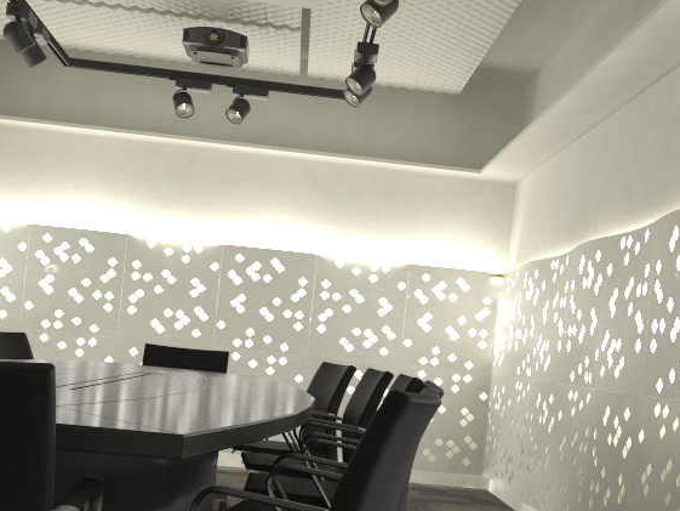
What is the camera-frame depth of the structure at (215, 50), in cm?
562.5
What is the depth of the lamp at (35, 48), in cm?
460.1
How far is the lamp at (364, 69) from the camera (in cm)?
445.0
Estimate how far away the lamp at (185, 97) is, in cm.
528.8
